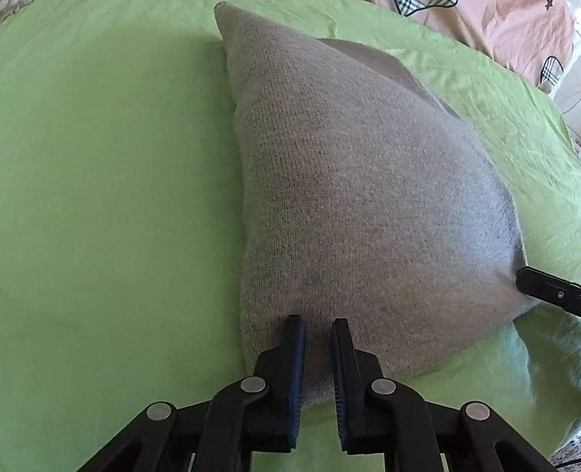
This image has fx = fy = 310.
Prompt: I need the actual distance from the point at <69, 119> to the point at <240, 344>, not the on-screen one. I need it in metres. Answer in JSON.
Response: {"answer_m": 0.191}

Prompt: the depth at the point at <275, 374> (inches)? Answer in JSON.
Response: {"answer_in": 3.2}

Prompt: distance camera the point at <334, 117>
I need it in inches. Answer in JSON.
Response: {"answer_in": 5.6}

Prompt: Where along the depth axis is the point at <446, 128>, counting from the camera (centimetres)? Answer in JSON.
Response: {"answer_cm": 19.6}

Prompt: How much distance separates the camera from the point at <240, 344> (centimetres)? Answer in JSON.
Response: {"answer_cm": 12.0}

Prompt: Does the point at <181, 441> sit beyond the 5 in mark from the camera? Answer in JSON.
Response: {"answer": false}

